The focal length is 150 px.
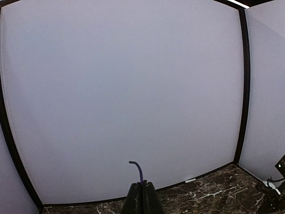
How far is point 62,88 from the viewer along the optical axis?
51.2cm

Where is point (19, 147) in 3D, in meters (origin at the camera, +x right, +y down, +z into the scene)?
(-0.514, 0.169, 0.504)

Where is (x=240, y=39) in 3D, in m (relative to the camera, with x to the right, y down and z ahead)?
(0.574, -0.385, 0.673)

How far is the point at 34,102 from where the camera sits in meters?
0.492

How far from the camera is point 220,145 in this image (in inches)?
30.58

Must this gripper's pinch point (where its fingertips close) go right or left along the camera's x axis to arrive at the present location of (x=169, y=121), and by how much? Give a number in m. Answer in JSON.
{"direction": "right", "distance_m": 0.132}

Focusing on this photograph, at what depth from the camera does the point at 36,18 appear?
1.382ft

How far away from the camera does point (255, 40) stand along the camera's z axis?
1.991 ft

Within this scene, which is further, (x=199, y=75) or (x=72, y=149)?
(x=199, y=75)

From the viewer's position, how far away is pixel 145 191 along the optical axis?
81 millimetres

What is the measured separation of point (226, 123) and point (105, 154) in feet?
2.152

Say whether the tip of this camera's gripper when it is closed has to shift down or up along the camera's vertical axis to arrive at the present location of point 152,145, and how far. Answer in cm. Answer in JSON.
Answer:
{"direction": "down", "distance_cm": 11.4}

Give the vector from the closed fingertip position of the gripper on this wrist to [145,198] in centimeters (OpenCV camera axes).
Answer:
(0.1, -0.4, -1.8)

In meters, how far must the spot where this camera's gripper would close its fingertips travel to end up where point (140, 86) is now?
0.514

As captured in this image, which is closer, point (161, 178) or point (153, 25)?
point (153, 25)

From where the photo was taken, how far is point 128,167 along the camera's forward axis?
2.122 feet

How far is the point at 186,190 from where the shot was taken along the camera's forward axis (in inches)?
26.13

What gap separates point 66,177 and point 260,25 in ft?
4.014

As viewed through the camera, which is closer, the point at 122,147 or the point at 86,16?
the point at 86,16

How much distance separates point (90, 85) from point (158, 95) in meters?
0.270

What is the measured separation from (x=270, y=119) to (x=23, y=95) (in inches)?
45.25

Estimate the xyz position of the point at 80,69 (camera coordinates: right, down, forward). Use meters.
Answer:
(-0.210, -0.139, 0.516)

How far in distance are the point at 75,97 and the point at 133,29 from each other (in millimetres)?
340

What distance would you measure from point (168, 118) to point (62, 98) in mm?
439

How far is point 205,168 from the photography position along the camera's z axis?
0.779m
